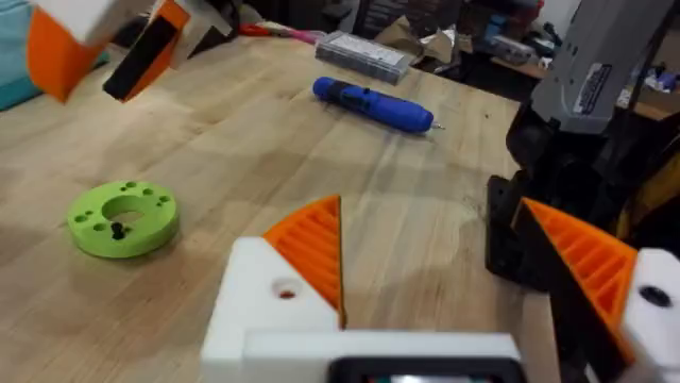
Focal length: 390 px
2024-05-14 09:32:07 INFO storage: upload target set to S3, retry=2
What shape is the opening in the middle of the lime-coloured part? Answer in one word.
Round

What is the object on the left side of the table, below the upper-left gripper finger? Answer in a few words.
A green disc with holes

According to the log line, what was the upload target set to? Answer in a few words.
S3

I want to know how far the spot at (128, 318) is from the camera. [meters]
roughly 0.290 m

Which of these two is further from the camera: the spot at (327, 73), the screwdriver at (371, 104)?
the spot at (327, 73)

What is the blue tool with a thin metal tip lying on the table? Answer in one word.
Screwdriver

